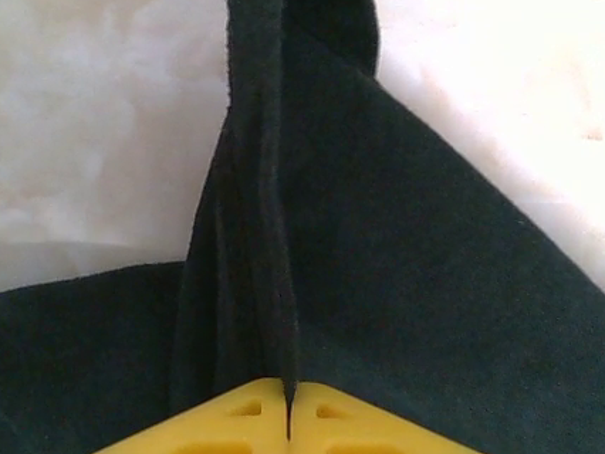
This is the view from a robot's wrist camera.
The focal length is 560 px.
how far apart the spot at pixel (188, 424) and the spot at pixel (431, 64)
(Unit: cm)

around 11.9 cm

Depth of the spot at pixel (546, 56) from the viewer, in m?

around 0.166 m

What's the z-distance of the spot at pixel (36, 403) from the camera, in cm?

around 12.5 cm

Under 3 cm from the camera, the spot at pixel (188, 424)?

no

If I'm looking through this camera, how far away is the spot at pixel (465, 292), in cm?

around 15.5 cm

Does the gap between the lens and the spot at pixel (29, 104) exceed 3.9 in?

yes

